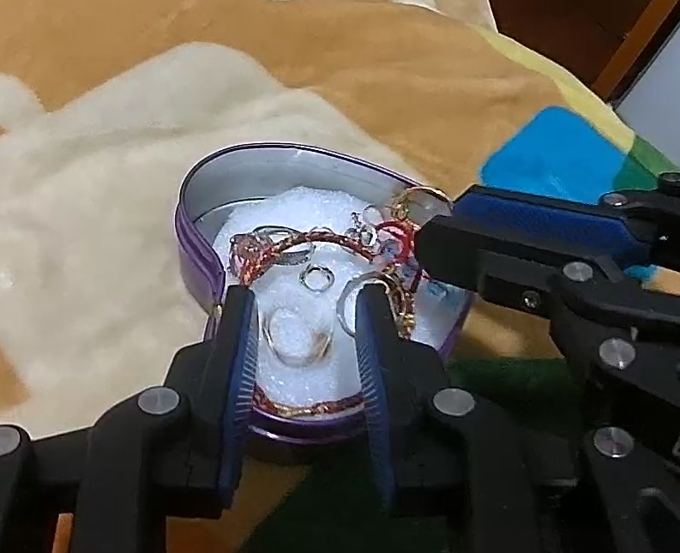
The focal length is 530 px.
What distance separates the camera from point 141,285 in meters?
0.169

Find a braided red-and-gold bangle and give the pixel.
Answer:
[252,263]

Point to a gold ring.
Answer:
(300,346)

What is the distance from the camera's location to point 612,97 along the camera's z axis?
110.4cm

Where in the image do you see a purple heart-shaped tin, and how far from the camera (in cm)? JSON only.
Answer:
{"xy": [195, 248], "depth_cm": 15.3}

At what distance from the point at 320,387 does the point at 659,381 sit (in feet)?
0.281

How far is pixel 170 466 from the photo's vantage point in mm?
75

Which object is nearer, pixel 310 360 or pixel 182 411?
pixel 182 411

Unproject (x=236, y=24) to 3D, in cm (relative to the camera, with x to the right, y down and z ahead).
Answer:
(-4.9, -11.7, 22.4)

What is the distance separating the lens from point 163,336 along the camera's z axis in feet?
0.531

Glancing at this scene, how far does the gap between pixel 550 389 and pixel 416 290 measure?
0.062 m

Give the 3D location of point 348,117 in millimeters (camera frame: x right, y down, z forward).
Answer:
(4, -70, 225)

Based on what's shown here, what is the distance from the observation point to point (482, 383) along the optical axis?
171mm

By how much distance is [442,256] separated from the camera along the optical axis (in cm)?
14.1

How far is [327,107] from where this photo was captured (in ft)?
0.736

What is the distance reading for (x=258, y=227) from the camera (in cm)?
17.2

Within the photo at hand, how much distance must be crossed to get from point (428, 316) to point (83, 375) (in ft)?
0.350

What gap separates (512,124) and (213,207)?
0.163 meters

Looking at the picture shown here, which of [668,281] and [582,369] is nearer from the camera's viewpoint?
[582,369]

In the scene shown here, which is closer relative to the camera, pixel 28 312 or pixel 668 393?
pixel 668 393
